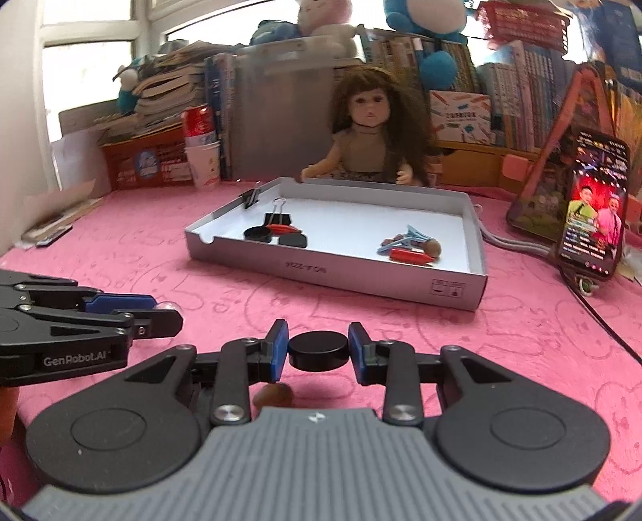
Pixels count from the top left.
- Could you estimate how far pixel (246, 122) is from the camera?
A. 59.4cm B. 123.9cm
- A
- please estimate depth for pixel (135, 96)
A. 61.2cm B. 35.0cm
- A
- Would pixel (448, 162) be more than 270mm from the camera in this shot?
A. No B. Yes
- B
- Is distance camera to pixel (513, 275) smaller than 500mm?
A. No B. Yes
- B
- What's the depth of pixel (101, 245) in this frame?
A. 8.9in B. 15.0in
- B
